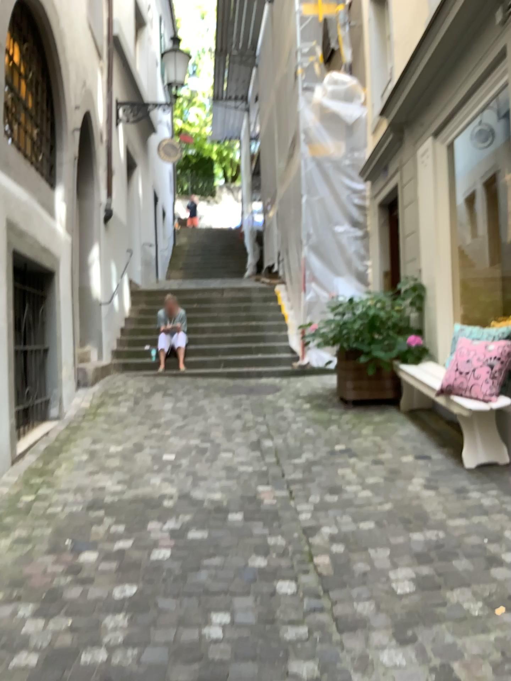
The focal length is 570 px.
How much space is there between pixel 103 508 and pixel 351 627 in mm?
1655

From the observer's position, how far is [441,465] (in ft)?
12.1

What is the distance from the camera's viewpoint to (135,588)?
2.40 m

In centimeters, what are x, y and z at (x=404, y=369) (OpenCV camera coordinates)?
(119, 25, 461)

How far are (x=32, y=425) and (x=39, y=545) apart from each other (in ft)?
6.28

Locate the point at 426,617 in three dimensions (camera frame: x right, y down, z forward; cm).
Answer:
(64, 105, 216)

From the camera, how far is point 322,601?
231 cm

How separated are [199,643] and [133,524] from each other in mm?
1098

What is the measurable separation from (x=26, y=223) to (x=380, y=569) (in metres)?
3.49

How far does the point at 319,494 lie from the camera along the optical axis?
3400 mm

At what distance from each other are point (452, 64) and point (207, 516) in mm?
3671

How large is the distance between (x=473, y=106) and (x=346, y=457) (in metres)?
2.74

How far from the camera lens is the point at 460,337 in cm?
394

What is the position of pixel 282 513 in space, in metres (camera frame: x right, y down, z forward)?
(0.14, 0.97, 3.17)

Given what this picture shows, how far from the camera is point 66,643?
204 centimetres

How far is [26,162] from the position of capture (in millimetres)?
4387

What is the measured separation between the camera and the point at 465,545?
265 centimetres

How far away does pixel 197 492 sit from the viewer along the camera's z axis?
3.49 m
